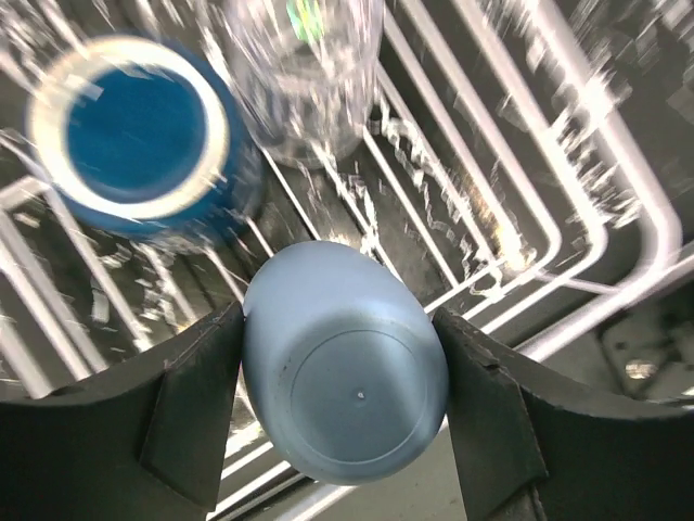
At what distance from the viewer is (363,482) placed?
115 mm

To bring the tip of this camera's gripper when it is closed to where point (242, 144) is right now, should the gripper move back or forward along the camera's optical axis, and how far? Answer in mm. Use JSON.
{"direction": "forward", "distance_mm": 38}

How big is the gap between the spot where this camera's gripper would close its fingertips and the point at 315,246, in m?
0.032

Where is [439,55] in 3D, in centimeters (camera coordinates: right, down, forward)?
(6.3, -14.5, 29.2)

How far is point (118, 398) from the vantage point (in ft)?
0.221

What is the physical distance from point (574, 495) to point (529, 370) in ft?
0.103

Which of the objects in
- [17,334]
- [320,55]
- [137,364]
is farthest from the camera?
[17,334]

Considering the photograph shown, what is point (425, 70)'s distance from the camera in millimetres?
291

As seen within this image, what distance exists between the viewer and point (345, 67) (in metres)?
0.178

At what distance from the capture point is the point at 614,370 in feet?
0.972

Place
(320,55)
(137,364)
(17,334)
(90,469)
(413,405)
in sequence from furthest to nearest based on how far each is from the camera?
(17,334)
(320,55)
(413,405)
(137,364)
(90,469)

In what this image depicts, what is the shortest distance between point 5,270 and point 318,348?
0.856 ft

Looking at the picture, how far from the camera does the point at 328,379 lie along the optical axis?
0.108m

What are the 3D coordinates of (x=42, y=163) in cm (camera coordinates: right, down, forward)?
(-11.8, -3.9, 16.2)

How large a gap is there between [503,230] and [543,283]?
4.8 cm

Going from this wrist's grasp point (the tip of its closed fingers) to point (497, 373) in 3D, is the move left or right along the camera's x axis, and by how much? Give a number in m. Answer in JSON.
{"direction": "right", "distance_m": 0.033}

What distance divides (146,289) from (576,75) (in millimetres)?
333

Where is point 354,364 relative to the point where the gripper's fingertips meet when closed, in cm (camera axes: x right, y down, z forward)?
(0.3, 0.6, -4.0)

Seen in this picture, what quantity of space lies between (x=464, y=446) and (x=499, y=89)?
265mm

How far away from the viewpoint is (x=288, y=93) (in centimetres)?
17.6

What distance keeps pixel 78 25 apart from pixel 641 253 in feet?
1.364

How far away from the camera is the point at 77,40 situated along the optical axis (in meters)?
0.269

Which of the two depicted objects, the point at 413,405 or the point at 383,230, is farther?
the point at 383,230

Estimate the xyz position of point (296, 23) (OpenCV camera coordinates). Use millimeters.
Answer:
(-22, -100, 175)

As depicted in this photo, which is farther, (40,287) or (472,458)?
(40,287)

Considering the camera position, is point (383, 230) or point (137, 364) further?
point (383, 230)

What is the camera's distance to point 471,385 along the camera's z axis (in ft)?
0.337
